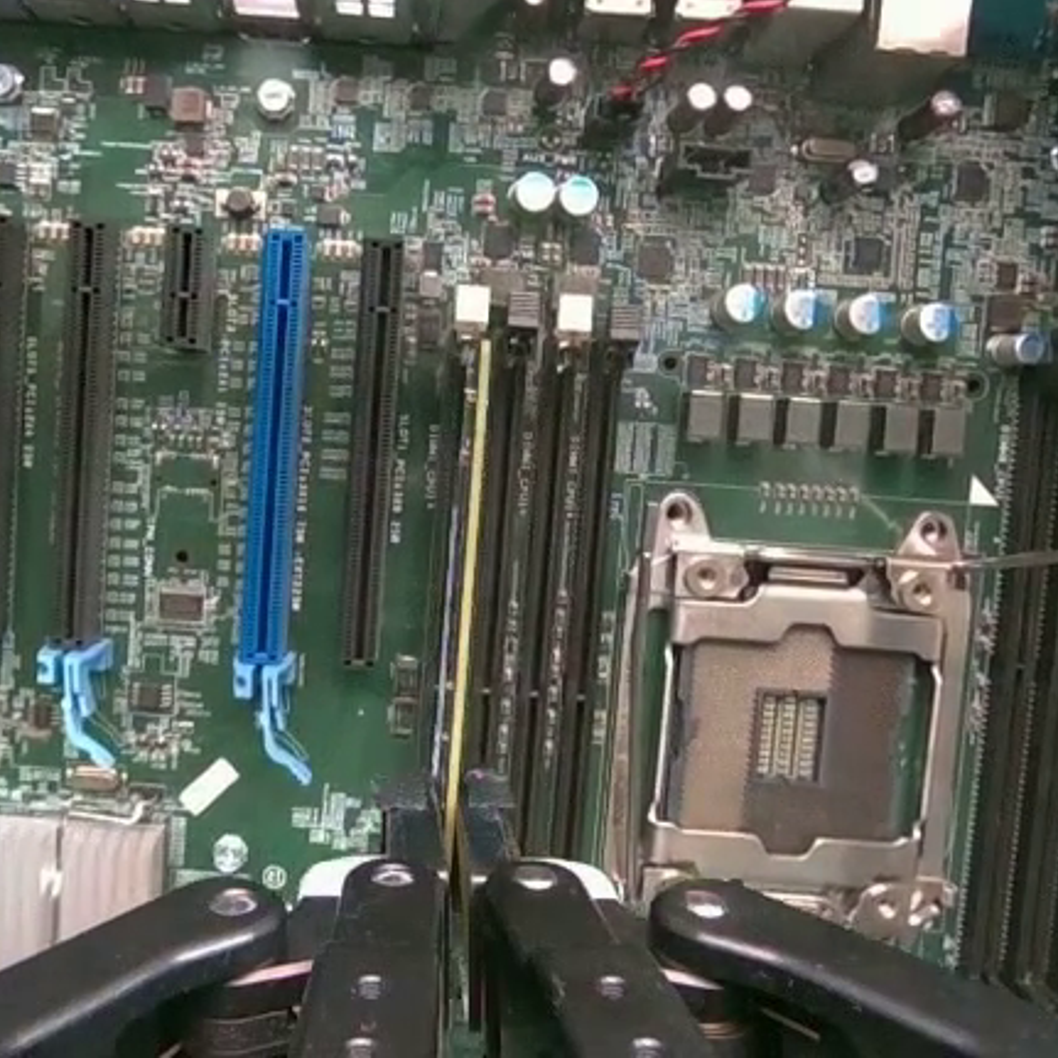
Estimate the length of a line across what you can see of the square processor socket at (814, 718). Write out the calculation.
True size ≈ 6.6 cm
Endpoints: (664, 709), (960, 728)
Apparent size = √((960 − 664)² + (728 − 709)²) = 297 px
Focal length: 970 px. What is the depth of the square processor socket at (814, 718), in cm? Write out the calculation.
Distance = focal length × true size ÷ apparent size = 970 × 6.6 ÷ 297 = 21.6 cm
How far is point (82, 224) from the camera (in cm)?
19.7
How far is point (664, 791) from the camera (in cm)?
21.1
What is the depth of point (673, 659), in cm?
20.9
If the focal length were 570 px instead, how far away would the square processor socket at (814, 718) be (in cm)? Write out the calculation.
Distance = focal length × true size ÷ apparent size = 570 × 6.6 ÷ 297 = 12.7 cm
